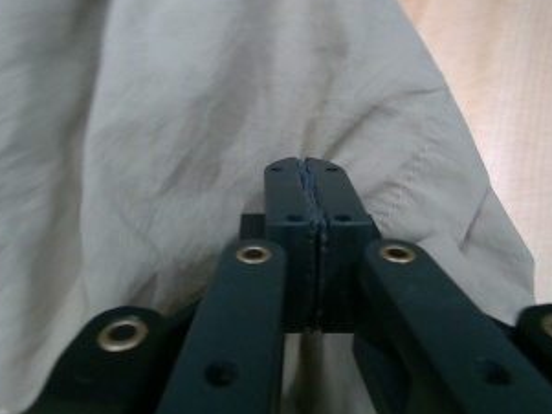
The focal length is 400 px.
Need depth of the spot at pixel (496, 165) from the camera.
Roughly 117 millimetres
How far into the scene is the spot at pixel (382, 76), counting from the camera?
Roughly 129 millimetres
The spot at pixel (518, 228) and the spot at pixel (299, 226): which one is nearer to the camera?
The spot at pixel (299, 226)
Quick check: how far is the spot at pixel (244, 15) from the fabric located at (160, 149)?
Roughly 58 millimetres
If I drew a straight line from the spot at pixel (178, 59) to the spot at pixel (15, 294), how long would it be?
Roughly 83 millimetres
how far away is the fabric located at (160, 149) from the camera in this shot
Roughly 115 millimetres
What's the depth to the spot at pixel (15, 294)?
Roughly 102 millimetres
